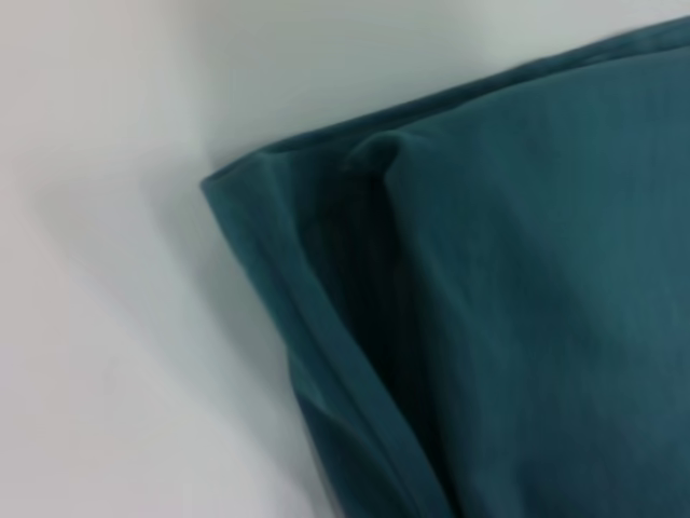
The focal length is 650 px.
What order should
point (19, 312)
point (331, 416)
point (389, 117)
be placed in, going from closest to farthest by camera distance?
point (19, 312) < point (331, 416) < point (389, 117)

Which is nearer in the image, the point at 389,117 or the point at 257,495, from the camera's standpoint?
the point at 257,495

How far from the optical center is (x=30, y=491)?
5.91 inches

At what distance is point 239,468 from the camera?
0.173 metres

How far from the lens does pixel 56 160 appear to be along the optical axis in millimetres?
166

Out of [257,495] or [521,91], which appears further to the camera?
[521,91]

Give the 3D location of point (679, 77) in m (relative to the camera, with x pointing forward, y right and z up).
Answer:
(0.264, 0.136, 0.074)

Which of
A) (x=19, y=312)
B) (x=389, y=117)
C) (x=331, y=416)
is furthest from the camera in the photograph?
(x=389, y=117)

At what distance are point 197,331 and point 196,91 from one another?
0.223 ft

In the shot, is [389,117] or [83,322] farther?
[389,117]

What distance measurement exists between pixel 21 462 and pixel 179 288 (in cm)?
5.4

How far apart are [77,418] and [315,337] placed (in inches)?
2.47

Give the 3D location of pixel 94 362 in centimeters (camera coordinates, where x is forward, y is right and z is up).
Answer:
(16.1, -5.9, -2.4)

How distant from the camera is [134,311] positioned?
0.168 metres

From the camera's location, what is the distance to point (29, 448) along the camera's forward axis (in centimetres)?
15.2

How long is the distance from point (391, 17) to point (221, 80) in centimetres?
6.9

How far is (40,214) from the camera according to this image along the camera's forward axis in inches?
6.38

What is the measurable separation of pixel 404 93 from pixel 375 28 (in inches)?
0.93

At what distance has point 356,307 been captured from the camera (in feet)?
0.629

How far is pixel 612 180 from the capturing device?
238 millimetres

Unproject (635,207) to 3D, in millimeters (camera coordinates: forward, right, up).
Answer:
(241, 108, 20)

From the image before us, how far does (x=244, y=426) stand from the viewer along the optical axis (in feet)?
0.575

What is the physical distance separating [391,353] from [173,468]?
0.068 m
